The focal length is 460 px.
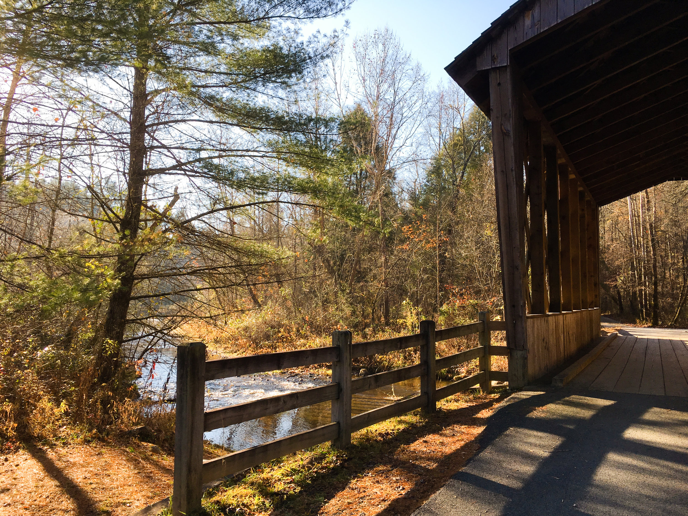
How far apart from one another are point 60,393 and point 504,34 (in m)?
8.14

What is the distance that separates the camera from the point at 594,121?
950 cm

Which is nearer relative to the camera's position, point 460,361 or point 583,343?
point 460,361

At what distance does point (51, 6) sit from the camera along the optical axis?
4496 mm

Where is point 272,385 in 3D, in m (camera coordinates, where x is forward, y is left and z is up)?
(12.37, 1.91, -3.44)

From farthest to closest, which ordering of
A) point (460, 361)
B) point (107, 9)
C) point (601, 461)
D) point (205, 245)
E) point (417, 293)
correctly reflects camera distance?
1. point (417, 293)
2. point (205, 245)
3. point (460, 361)
4. point (107, 9)
5. point (601, 461)

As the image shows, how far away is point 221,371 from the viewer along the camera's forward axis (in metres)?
3.34

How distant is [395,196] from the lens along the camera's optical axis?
2155cm

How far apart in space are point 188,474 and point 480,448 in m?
2.55

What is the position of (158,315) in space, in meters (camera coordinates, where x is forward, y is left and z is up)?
(7.80, 3.14, -0.97)

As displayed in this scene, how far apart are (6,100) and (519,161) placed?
6.56 m

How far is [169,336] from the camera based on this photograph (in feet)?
25.8

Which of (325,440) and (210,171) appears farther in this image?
(210,171)

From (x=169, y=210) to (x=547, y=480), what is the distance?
6.39m

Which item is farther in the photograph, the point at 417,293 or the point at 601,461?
the point at 417,293

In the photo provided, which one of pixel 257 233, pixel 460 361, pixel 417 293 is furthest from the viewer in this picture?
pixel 417 293

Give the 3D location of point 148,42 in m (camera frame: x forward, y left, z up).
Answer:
(5.37, 2.28, 2.51)

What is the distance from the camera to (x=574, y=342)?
9875 millimetres

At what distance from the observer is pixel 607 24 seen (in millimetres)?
6328

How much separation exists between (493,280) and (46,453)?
1310 cm

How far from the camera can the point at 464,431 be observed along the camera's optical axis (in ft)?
16.5

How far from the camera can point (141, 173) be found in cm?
717

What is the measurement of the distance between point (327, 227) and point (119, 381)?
11.4 meters
